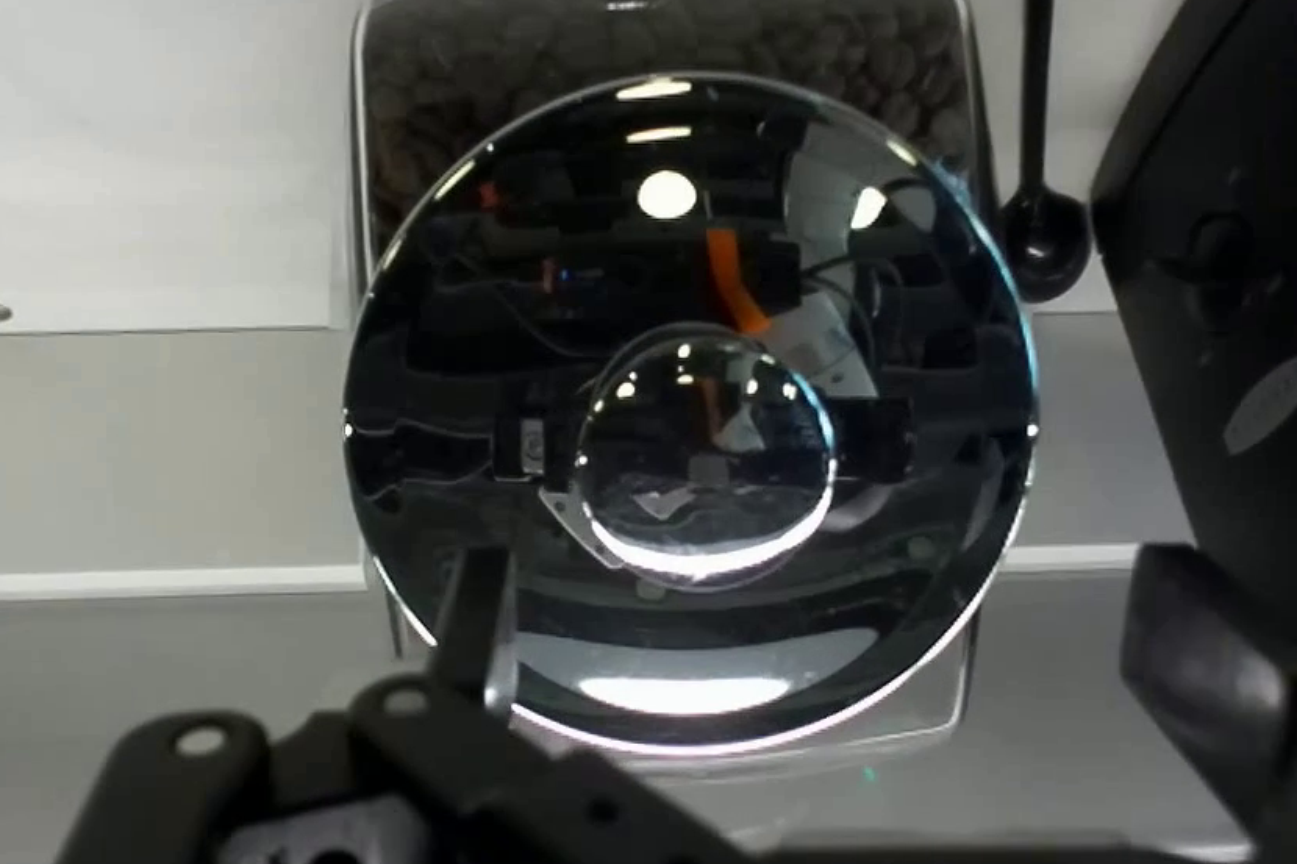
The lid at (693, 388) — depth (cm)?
The lid at (693, 388) sits 19.7 cm from the camera.
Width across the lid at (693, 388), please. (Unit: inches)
The lid at (693, 388) has a width of 4.9 in.
